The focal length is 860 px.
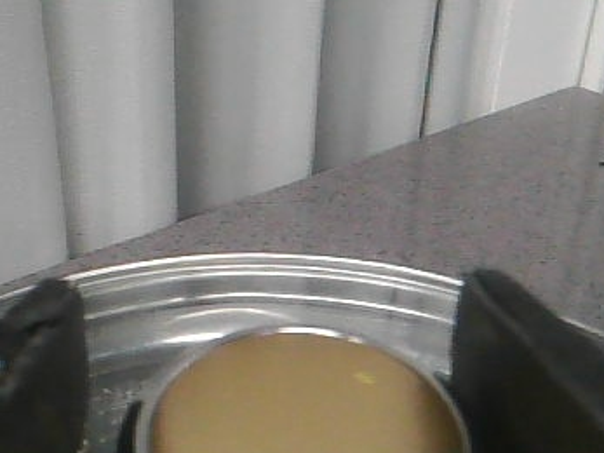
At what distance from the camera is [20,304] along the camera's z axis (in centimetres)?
9.5

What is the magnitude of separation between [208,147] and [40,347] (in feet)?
1.534

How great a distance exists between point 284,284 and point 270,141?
344 mm

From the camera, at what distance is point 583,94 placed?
0.719 meters

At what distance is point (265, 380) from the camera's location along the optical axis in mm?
102

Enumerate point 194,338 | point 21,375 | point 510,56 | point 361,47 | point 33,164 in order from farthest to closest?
point 510,56
point 361,47
point 33,164
point 194,338
point 21,375

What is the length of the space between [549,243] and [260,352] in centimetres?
43.7

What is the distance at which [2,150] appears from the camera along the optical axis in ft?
1.397

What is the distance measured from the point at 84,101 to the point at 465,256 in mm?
230

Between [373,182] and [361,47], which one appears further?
[361,47]

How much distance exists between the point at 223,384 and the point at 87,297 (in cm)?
13.9

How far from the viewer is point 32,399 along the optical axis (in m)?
0.086

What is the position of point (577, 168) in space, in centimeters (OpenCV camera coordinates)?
(19.0, -4.1, 60.3)

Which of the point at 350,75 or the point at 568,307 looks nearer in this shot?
the point at 568,307

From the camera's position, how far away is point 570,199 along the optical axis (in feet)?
1.854

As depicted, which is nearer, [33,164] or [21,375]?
[21,375]

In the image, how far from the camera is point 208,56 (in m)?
0.521

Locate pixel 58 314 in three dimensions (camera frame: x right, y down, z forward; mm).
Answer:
(-27, 10, 94)

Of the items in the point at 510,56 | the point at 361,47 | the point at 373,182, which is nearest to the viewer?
the point at 373,182

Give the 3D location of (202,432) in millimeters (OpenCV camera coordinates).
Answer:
(-11, 22, 95)

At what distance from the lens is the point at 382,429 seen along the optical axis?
9.7cm

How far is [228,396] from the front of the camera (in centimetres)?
10.0

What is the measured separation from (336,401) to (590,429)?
3.0 centimetres
